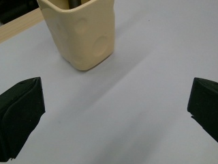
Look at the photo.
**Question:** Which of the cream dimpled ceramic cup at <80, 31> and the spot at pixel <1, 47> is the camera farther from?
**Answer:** the spot at pixel <1, 47>

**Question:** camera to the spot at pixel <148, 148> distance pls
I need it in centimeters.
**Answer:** Looks like 18.0 cm.

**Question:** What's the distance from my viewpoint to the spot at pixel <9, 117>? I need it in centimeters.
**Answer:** I'd estimate 6.1 cm.

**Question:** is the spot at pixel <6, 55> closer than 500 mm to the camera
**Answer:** yes

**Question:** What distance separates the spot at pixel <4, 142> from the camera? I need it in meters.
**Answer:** About 0.060 m from the camera.

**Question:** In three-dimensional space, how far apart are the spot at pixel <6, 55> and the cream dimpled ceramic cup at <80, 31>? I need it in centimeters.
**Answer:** Roughly 18.9 cm in a straight line.

